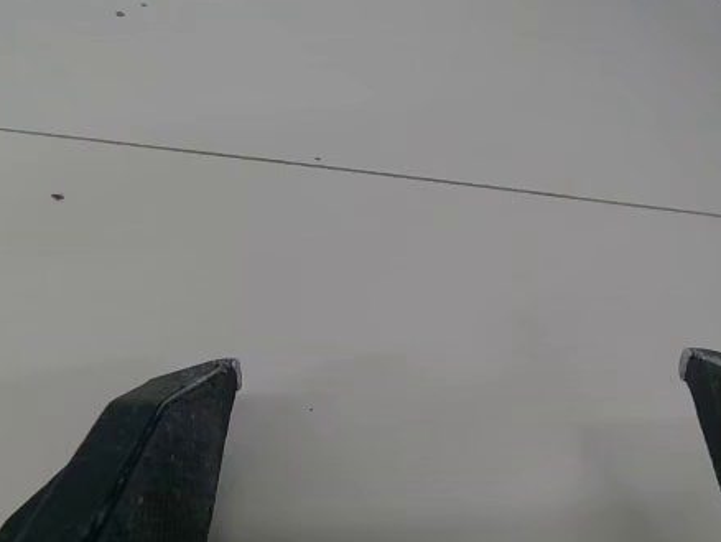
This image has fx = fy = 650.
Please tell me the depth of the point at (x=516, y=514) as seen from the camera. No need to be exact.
around 0.12 m

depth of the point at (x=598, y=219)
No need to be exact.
around 0.20 m

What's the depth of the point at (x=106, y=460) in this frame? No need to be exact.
around 0.07 m

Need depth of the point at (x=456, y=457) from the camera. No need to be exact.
around 0.12 m

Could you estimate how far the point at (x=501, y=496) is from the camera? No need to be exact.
around 0.12 m

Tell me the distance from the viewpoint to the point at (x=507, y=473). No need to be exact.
around 0.12 m

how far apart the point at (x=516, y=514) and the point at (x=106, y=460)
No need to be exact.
around 0.08 m

